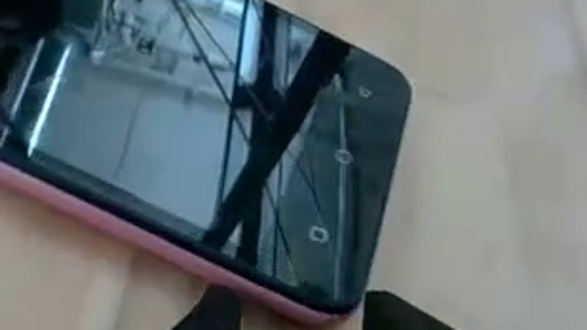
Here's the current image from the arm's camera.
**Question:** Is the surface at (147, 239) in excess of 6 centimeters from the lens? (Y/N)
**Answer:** Y.

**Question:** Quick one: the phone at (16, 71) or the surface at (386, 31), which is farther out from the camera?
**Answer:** surface at (386, 31)

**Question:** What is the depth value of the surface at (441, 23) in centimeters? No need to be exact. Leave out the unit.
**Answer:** 21

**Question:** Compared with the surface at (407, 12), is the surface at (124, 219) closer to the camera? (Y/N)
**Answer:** Y.

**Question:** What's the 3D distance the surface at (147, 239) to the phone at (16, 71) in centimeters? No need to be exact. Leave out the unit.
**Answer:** 4

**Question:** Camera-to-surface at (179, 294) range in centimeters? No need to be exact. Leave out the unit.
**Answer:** 12

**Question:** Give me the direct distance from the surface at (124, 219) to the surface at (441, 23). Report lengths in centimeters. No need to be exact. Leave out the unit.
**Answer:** 14

